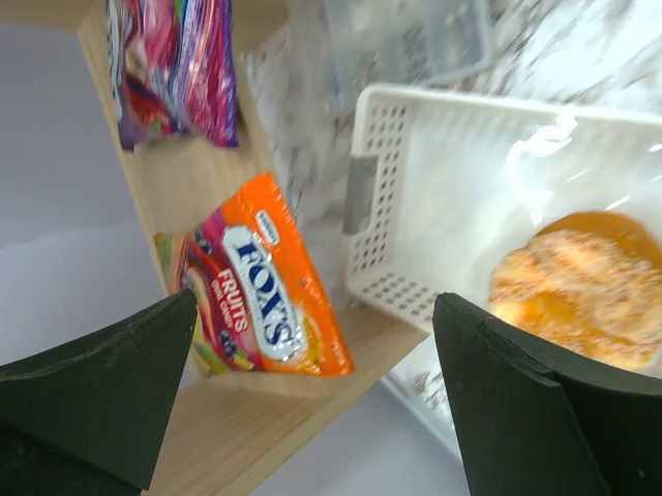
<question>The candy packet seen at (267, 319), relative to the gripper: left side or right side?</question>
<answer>left</answer>
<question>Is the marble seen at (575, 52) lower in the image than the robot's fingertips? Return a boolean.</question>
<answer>false</answer>
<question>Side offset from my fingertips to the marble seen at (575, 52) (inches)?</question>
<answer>7.9 to the right</answer>
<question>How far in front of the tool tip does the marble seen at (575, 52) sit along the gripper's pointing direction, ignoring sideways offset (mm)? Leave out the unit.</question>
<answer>248</answer>
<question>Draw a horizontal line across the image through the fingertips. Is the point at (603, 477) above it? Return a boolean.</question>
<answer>false</answer>
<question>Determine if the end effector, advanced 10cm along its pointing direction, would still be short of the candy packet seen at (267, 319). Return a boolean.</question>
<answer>false</answer>
